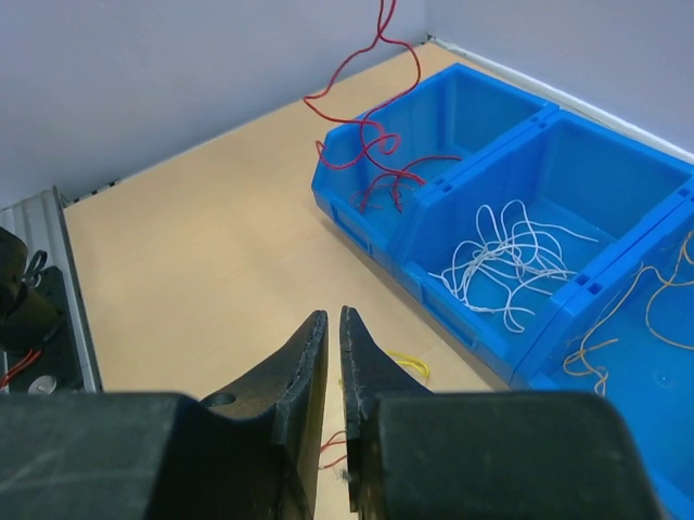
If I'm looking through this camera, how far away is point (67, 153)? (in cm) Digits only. 65
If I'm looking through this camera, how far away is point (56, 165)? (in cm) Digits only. 65
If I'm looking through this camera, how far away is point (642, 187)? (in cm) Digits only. 40
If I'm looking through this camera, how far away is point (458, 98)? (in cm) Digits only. 54
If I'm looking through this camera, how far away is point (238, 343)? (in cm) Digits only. 45
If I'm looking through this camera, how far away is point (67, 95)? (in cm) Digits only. 61
